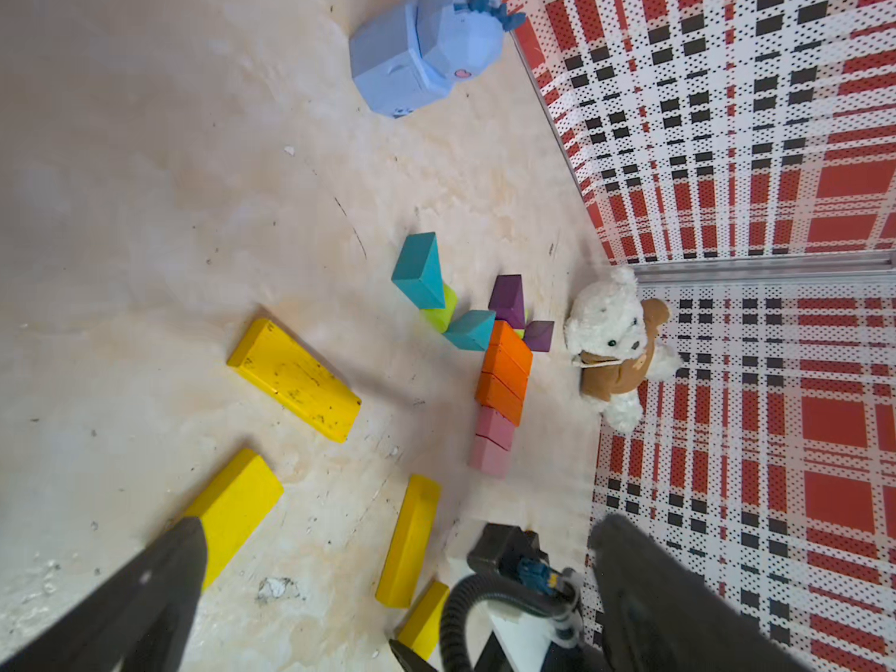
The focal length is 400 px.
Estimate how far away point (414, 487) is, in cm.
33.3
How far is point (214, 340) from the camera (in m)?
0.212
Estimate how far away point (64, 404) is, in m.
0.165
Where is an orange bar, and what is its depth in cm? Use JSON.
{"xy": [494, 394], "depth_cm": 42.1}
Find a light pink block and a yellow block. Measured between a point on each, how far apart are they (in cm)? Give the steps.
Light pink block: at (490, 458), depth ≈ 41.6 cm
Yellow block: at (272, 362), depth ≈ 22.2 cm
Gap in the image plane ≈ 20.1 cm
Depth gap = 41.6 − 22.2 = 19.4 cm
Total distance = √(gap in the image plane² + depth gap²) = √(20.1² + 19.4²) = 27.9 cm
